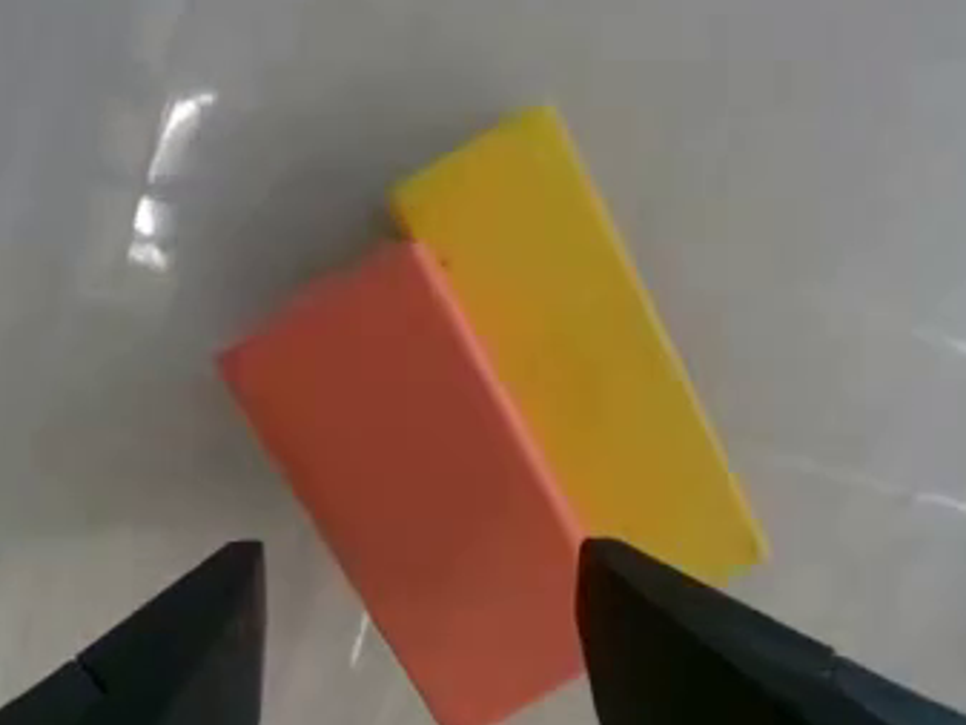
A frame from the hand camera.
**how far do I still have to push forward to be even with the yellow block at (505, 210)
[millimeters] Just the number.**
29

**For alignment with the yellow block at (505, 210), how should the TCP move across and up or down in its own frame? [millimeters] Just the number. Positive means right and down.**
9, -40

